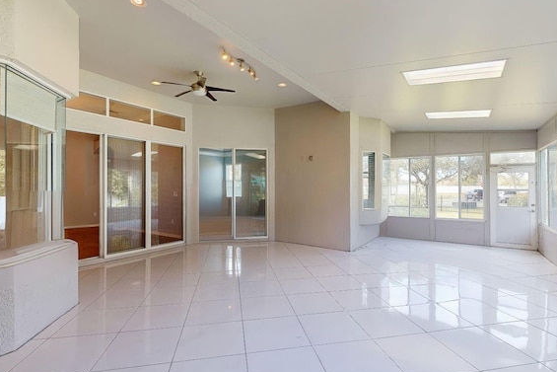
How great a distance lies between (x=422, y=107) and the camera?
5631mm

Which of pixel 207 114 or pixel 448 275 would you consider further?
pixel 207 114

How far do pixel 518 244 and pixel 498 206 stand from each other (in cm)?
93

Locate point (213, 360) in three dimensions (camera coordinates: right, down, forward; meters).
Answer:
(-0.55, 1.47, 2.61)

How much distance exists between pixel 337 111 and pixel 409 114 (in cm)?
149

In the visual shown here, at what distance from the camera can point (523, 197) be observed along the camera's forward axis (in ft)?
22.7

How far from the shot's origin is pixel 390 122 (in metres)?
7.18

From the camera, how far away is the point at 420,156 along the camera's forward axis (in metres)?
8.01

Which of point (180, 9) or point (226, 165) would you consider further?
point (226, 165)

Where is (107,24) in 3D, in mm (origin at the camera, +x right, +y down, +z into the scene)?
(-2089, -1986, 3831)

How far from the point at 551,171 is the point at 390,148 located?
3.37m

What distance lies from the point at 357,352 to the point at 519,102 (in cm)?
491

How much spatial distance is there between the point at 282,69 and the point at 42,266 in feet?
11.6

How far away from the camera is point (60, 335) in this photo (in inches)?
120

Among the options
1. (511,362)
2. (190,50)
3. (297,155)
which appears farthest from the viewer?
(297,155)

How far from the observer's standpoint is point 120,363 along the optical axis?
2.59 metres

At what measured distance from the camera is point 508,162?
7.07 metres

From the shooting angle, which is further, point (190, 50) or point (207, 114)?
point (207, 114)

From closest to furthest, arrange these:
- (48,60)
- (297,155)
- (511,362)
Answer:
(511,362) < (48,60) < (297,155)

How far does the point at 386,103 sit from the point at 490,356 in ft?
13.8

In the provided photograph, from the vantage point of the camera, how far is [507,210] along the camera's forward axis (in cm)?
707

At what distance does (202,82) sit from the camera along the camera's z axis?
17.6ft

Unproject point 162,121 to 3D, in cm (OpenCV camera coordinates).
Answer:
(-252, -139, 675)
